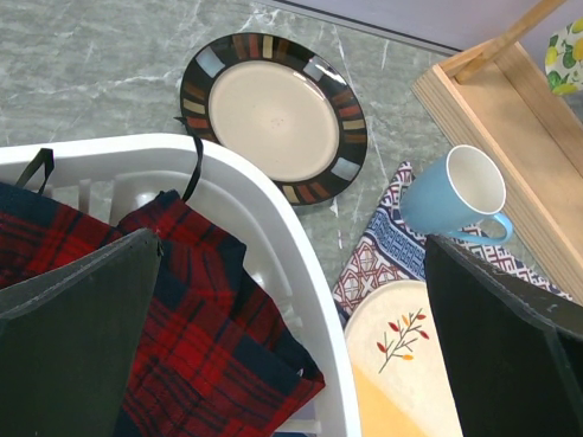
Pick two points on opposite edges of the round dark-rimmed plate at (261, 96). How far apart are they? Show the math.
Actual size ≈ 22.4 cm
Edge pixels: (196, 54), (360, 168)
Size in pixels = √((360 − 196)² + (168 − 54)²) = 200 px
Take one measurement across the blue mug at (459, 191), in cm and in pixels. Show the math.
Actual size ≈ 10.1 cm
Edge pixels: (412, 183), (504, 200)
Size in pixels = √((504 − 412)² + (200 − 183)²) = 94 px
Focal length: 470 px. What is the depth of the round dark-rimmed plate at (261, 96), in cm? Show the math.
Distance from the camera = focal length × actual size ÷ size in pixels = 470 × 22.4 ÷ 200 = 52.6 cm
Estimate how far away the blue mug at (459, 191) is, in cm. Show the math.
Distance from the camera = focal length × actual size ÷ size in pixels = 470 × 10.1 ÷ 94 = 50.5 cm
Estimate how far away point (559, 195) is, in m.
0.726
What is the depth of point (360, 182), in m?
0.567
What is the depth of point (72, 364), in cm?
9.6
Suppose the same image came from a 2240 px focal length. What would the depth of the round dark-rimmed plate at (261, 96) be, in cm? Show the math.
Distance from the camera = focal length × actual size ÷ size in pixels = 2240 × 22.4 ÷ 200 = 250.9 cm
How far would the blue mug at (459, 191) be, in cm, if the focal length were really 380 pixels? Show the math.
Distance from the camera = focal length × actual size ÷ size in pixels = 380 × 10.1 ÷ 94 = 40.8 cm
